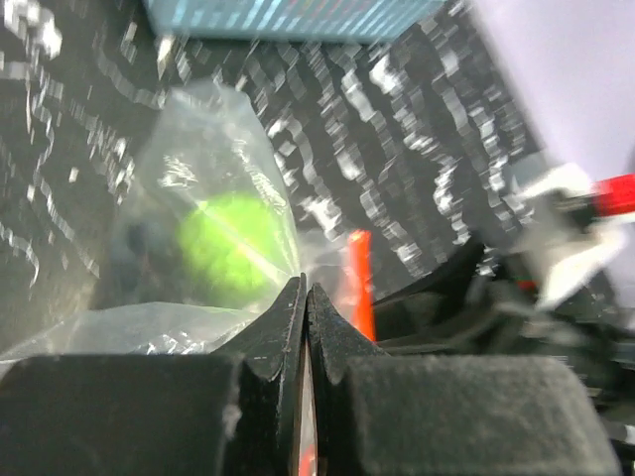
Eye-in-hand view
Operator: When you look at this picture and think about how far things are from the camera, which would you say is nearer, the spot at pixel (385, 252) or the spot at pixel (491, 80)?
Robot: The spot at pixel (385, 252).
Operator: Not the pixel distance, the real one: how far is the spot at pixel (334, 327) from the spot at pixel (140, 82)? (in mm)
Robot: 276 mm.
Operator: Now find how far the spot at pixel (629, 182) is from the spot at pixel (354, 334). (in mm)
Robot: 167 mm.
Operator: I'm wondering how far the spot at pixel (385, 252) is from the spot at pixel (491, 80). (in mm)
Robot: 334 mm.
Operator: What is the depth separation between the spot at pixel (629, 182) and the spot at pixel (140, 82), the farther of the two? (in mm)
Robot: 115 mm.
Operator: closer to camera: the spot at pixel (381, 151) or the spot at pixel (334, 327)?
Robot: The spot at pixel (334, 327).
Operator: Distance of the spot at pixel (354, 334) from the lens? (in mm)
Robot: 92 mm.
